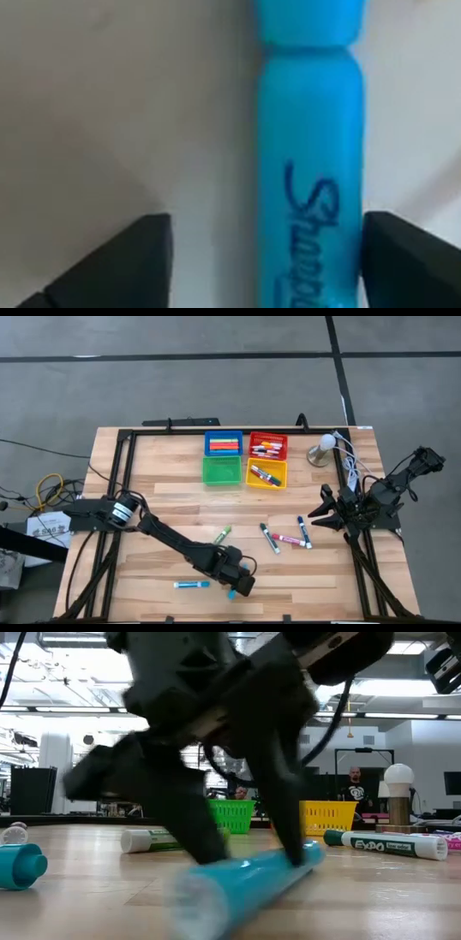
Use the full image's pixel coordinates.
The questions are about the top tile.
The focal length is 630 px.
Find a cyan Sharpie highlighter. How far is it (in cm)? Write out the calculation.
Location: (309, 131)
Edges: (256, 157), (363, 157)
Size in pixels = 363 - 256 = 107 px
Physical size ≈ 1.6 cm
Distance from the camera = focal length · physical size / size in pixels = 630 · 1.6 / 107 = 9.4 cm
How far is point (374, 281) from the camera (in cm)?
9.9
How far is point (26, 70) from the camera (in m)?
0.09
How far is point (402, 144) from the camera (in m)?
0.12
